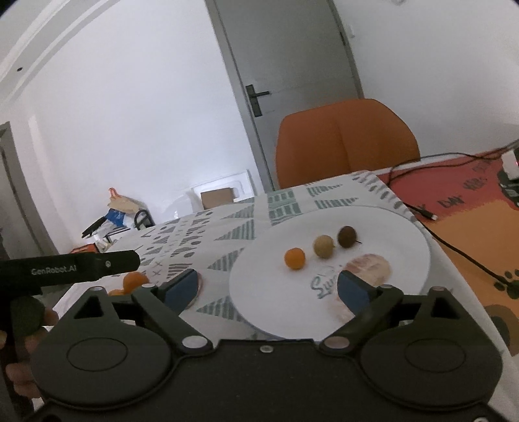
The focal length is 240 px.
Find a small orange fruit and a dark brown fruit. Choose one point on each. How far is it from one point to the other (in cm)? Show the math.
Small orange fruit: at (294, 258), depth ≈ 27.1 cm
Dark brown fruit: at (347, 236), depth ≈ 27.7 cm
Gap in the image plane ≈ 6.8 cm
Depth gap = 27.7 - 27.1 = 0.6 cm
Total distance = sqrt(gap in the image plane^2 + depth gap^2) = sqrt(6.8^2 + 0.6^2) = 6.8 cm
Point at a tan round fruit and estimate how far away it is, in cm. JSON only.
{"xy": [324, 246], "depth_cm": 27.2}
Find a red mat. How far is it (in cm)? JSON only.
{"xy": [471, 208], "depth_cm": 27.3}
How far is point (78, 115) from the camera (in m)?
1.544
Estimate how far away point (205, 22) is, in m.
1.294
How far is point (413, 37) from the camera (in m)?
0.664
